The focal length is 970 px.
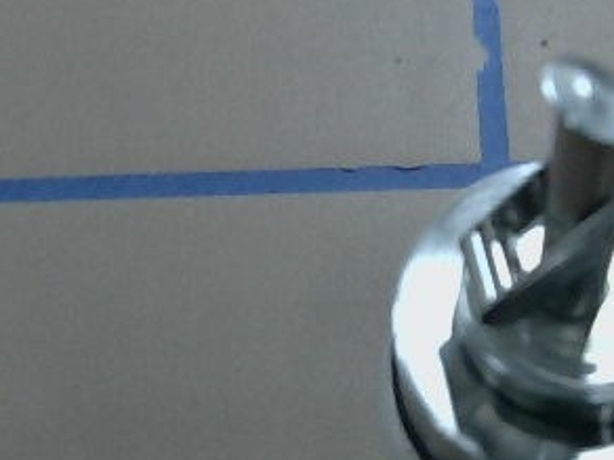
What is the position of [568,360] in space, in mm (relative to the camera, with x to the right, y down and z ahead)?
(32, 16, 117)

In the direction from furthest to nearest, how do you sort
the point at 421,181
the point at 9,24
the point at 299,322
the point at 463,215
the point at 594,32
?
the point at 9,24 → the point at 594,32 → the point at 421,181 → the point at 299,322 → the point at 463,215

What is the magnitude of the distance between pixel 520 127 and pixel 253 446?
14.8 cm

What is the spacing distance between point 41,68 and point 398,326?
0.286m

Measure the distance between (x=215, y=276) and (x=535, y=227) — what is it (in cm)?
22.2

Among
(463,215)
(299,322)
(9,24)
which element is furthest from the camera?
(9,24)

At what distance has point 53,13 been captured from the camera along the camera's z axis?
39.9 cm

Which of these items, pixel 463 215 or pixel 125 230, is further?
pixel 125 230

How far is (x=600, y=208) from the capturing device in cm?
9.8

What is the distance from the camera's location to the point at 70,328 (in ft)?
1.072

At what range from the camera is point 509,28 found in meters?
0.371

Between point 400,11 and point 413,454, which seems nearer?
point 413,454

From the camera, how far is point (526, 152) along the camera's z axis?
0.342m

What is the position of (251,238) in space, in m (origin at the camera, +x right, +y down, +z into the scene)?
(-0.019, 0.003, 0.337)

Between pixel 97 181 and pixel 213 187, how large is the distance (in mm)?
42

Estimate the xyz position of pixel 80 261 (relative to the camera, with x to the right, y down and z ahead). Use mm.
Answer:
(-76, 11, 340)

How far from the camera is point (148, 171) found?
35.6cm

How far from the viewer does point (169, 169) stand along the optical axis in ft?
1.166

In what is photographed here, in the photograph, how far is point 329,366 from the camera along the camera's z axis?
30.9 cm

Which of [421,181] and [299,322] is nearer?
[299,322]

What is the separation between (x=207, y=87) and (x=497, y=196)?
10.36 inches

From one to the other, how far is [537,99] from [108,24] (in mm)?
167

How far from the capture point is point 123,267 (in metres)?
0.336
